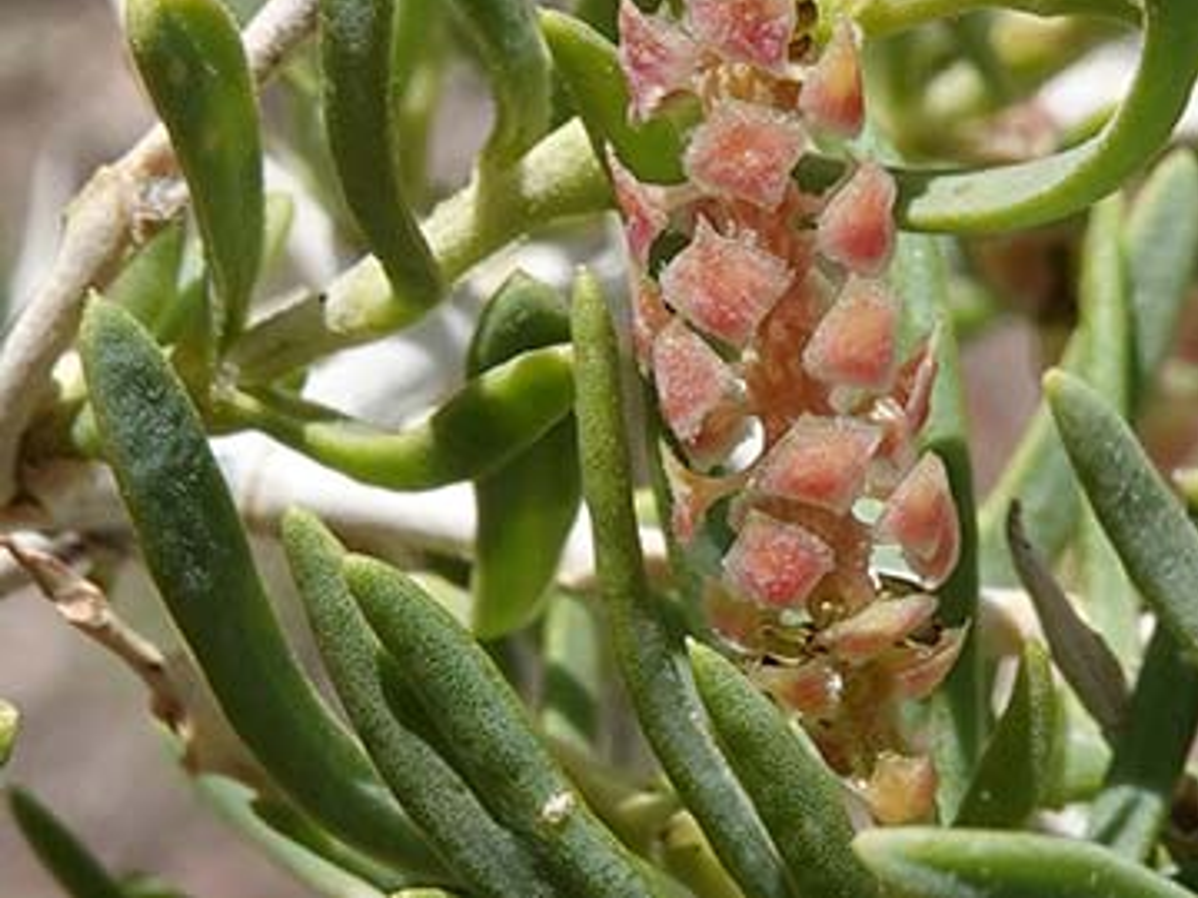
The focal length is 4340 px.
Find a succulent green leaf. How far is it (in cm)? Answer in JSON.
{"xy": [227, 587], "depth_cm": 11.2}
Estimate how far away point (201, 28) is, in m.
0.112
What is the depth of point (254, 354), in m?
0.122
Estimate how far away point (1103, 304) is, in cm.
14.4
